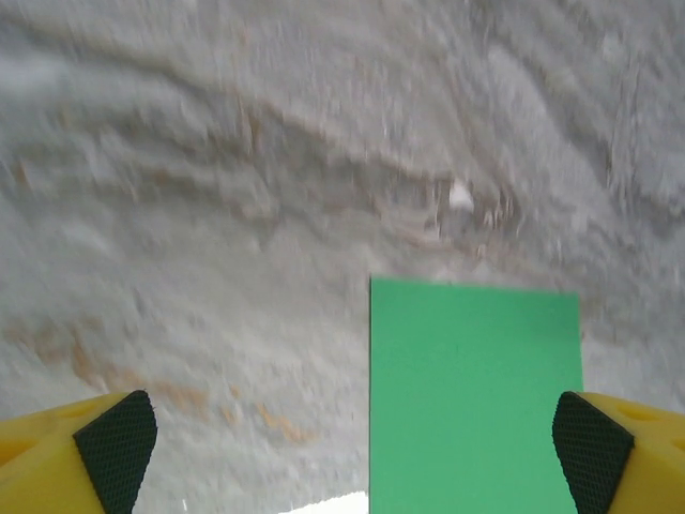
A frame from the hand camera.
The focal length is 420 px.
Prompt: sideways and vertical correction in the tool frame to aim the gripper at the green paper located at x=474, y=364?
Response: Move 73 millimeters to the right and 93 millimeters down.

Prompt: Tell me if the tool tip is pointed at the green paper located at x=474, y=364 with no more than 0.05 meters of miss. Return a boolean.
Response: false

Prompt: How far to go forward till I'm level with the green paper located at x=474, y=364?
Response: 130 millimeters from the fingertips.

